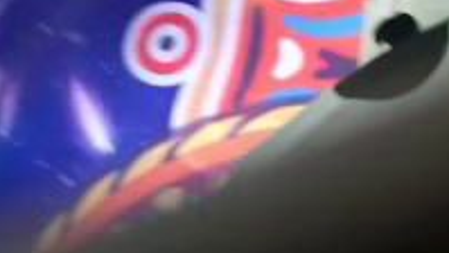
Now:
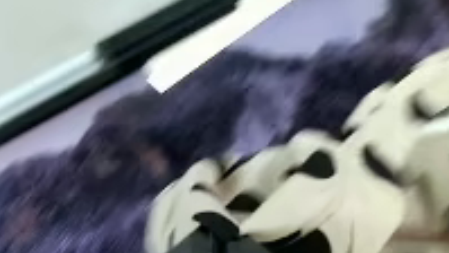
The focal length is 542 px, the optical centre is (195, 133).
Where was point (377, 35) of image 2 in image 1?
out of view
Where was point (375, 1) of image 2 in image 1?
out of view
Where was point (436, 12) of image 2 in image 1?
out of view
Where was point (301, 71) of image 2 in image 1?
out of view
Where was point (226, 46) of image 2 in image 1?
out of view
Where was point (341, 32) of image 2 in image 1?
out of view
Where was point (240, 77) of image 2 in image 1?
out of view
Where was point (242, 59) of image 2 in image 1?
out of view
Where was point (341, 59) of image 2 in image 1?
out of view
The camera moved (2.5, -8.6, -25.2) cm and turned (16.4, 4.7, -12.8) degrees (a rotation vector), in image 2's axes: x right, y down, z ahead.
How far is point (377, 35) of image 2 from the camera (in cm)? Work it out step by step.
Same point in image 1: out of view, so can't triangulate
Estimated depth ≈ 85.8 cm
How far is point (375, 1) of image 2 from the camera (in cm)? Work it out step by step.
Same point in image 1: out of view, so can't triangulate
Estimated depth ≈ 90.3 cm
